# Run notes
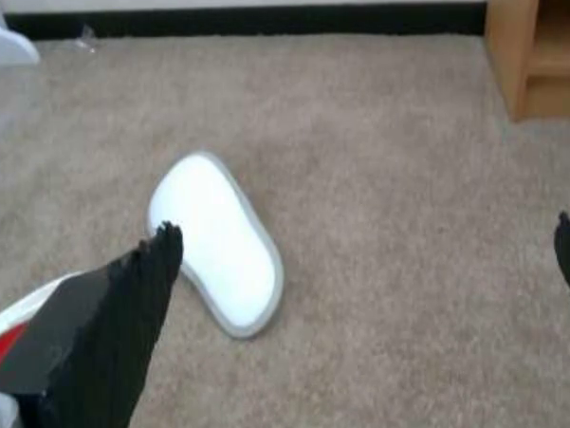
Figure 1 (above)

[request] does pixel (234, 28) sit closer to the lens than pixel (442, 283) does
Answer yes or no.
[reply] No.
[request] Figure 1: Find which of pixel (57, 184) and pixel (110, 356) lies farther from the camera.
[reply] Pixel (57, 184) lies farther out.
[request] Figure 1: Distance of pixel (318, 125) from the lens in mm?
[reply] Looks like 779 mm.
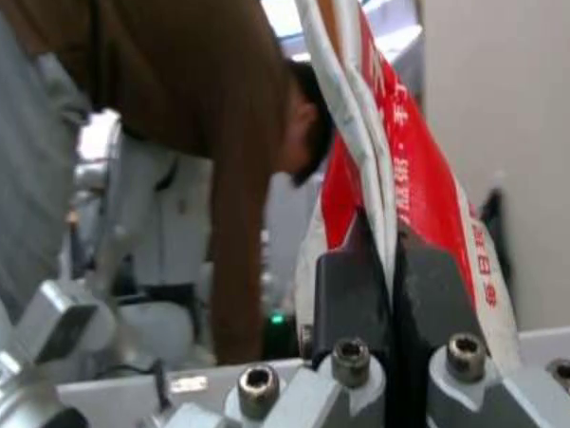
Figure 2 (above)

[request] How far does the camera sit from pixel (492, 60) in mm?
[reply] Somewhere near 1354 mm.
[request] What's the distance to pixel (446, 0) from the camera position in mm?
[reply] It's roughly 1614 mm from the lens.
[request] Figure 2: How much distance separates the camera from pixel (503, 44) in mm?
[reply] It's roughly 1295 mm from the lens.
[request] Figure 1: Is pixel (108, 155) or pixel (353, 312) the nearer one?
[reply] Going with pixel (353, 312).
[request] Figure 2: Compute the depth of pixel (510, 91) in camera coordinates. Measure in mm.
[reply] About 1270 mm from the camera.
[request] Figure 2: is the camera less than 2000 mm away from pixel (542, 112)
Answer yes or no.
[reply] Yes.
